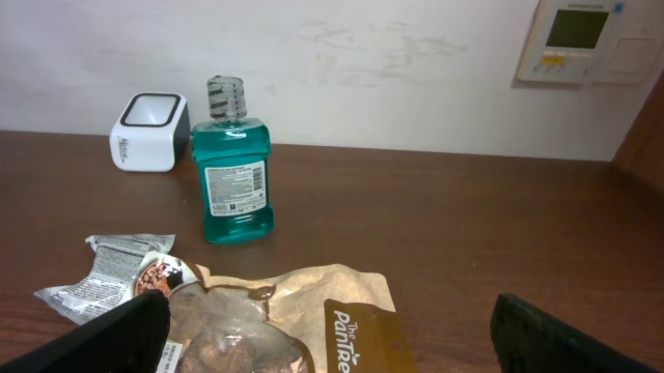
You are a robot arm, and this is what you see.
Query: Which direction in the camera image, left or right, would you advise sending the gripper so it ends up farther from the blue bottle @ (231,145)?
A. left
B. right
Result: B. right
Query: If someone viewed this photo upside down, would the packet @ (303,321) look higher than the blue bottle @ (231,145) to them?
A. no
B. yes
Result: B. yes
